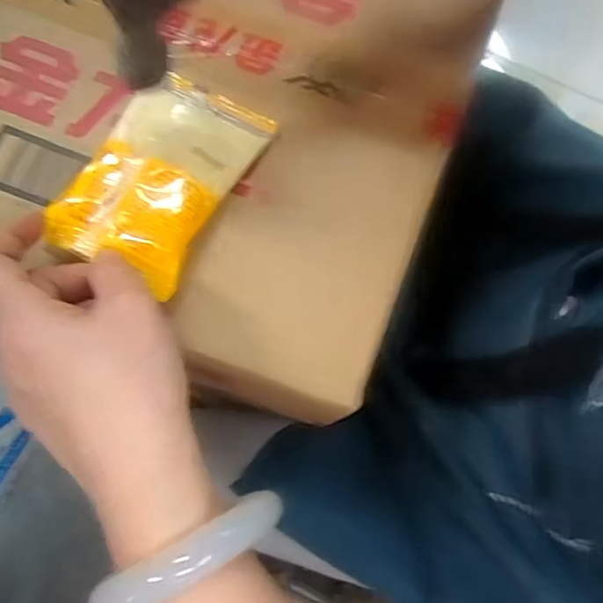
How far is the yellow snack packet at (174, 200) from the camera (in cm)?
27.6
